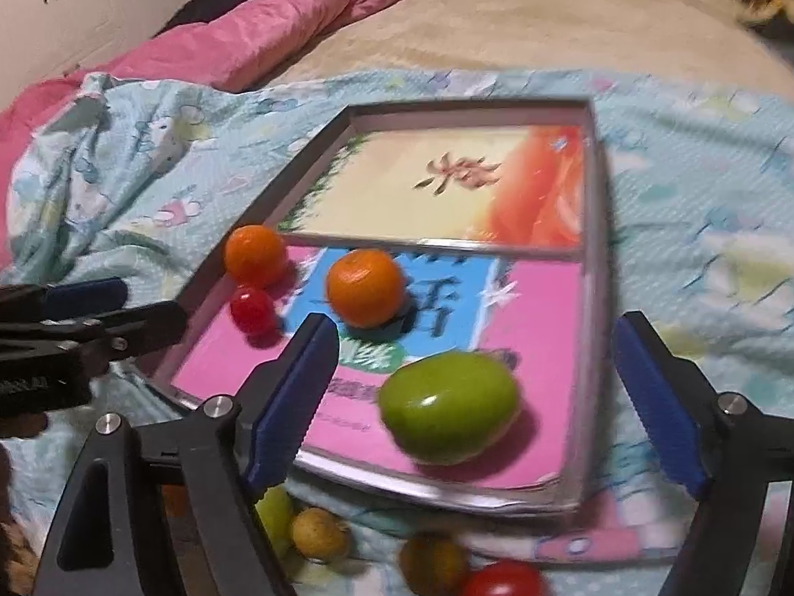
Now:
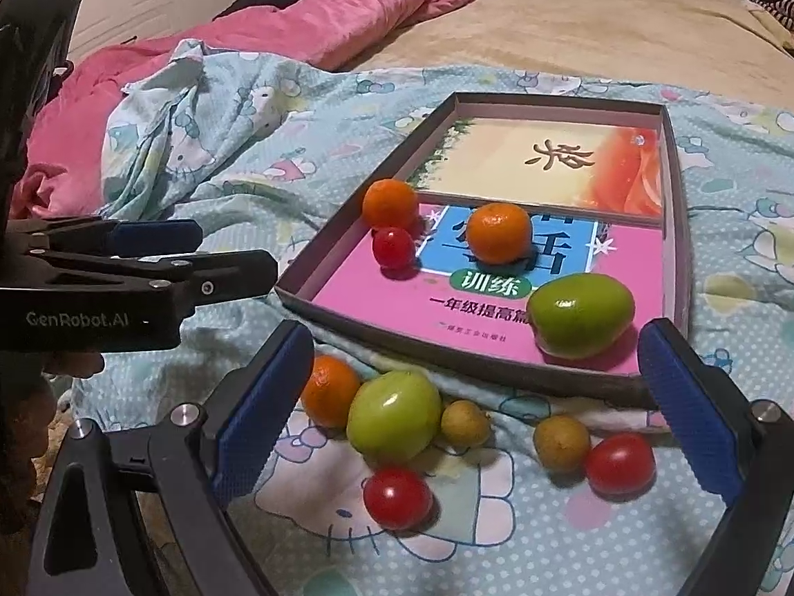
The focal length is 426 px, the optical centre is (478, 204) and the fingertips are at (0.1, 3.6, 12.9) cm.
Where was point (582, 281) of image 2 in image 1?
[452, 364]
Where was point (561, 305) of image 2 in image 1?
[418, 404]
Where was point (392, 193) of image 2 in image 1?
[250, 243]
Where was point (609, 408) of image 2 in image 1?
[488, 531]
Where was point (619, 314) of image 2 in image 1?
[498, 412]
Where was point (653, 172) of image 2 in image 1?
[572, 185]
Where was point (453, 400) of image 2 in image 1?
[303, 508]
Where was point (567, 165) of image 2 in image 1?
[465, 186]
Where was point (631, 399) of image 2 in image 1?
[515, 521]
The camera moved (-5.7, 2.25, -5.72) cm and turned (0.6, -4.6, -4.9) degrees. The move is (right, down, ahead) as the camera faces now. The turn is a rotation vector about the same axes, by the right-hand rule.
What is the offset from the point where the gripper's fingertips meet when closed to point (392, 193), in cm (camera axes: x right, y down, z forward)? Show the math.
Same point in image 1: (250, 243)
Lens distortion: too large to triangulate
Depth by eye ≈ 29.2 cm
Right of the camera = (x − centre x) × depth / focal length = (392 − 478) × 29.2 / 426 = -5.9 cm
Down from the camera = (y − centre y) × depth / focal length = (193 − 204) × 29.2 / 426 = -0.8 cm
From the fingertips = (right, down, depth) − fingertips = (-5.9, -0.8, 29.2) − (0.1, 3.6, 12.9) = (-6.0, -4.4, 16.3) cm
Between the fingers? no
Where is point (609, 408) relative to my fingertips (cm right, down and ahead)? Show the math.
Same point in image 1: (488, 531)
Lens distortion: too large to triangulate
Depth by eye ≈ 17.2 cm
Right of the camera ≈ 6.0 cm
Down from the camera ≈ 9.3 cm
From the fingertips = (right, down, depth) − fingertips = (6.0, 9.3, 17.2) − (0.1, 3.6, 12.9) = (5.9, 5.7, 4.3) cm
Between the fingers? no
